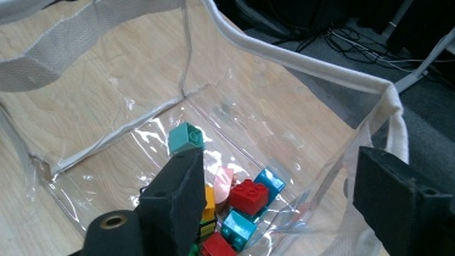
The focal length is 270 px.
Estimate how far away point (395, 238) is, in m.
0.073
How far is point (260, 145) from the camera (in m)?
0.370
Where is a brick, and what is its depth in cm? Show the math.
Pixel: (247, 196)
Edges: (231, 189), (266, 204)
Apparent span = √((266 - 231)² + (204 - 189)²) = 38 px
Physical span ≈ 4.2 cm
Distance = focal length × physical span / apparent span = 270 × 4.2 / 38 = 29.8 cm
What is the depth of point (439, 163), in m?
1.322
